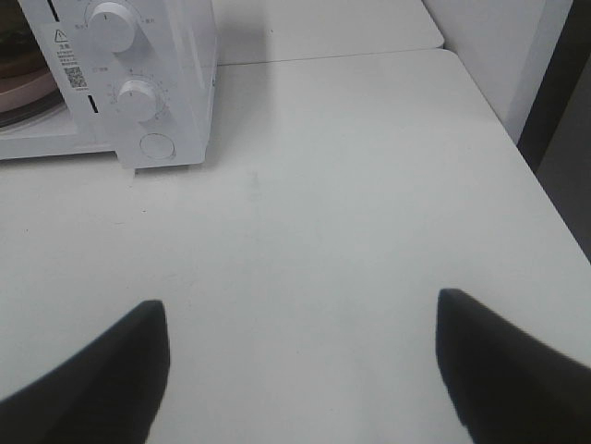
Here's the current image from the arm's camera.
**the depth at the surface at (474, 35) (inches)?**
~24.6 in

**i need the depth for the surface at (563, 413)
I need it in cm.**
~6.9 cm

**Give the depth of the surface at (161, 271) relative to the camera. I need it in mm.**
~443 mm

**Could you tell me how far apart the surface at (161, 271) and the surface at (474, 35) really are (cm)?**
~50.2 cm

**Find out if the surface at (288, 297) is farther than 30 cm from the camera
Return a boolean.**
true

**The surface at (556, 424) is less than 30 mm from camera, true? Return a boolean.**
false

